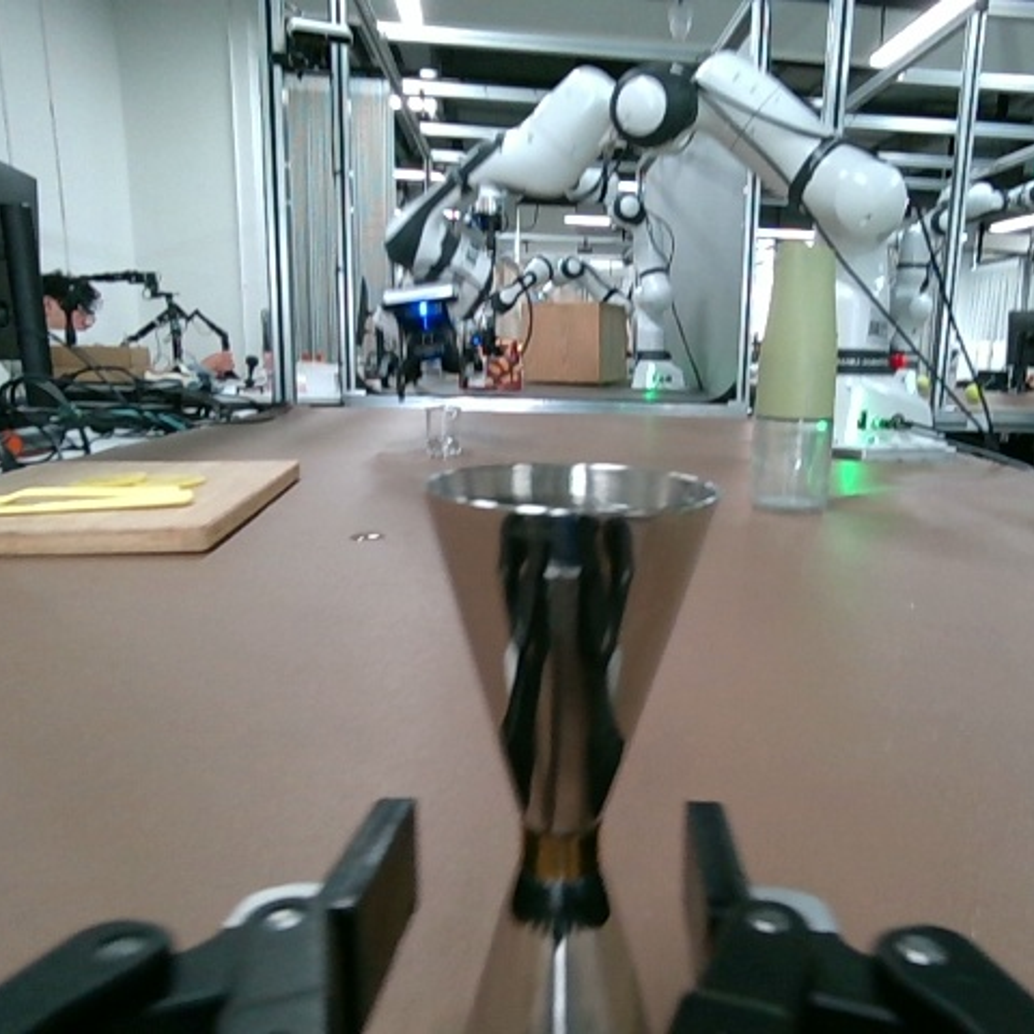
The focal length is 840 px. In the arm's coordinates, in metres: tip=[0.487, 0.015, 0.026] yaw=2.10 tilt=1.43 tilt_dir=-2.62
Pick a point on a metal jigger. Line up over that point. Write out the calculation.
Metal jigger: pixel (567, 559)
Spot straight below the gripper: (550, 1009)
Gap right in the image ≈ 0.004 m
Gap up in the image ≈ -0.022 m (measured parallel to the ground, though from here the point appears above the landing spot)
Image right, in the arm's axes = (cos(yaw), sin(yaw)) = (cos(2.10), sin(2.10)) = (-0.505, 0.863)
Image up, in the arm's axes = (-sin(yaw), cos(yaw)) = (-0.863, -0.505)
Move = gap right × image right + gap up × image up = 0.004 × (-0.505, 0.863) + (-0.022) × (-0.863, -0.505) = (0.017, 0.015) m
Goal = tip + move = (0.487, 0.015) + (0.017, 0.015) = (0.504, 0.030) m
Length of the move = √(0.017² + 0.015²) = 0.023 m
Already lined up (within 0.02 m)? 0.023 ≥ 0.02, so no
